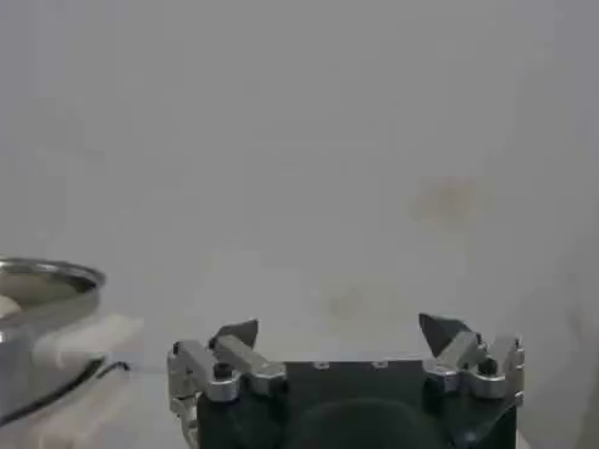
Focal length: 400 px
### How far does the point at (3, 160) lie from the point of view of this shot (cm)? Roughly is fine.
Roughly 70 cm

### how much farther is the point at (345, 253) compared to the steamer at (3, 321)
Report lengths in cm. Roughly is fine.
Roughly 38 cm

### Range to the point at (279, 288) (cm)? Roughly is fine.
Roughly 66 cm

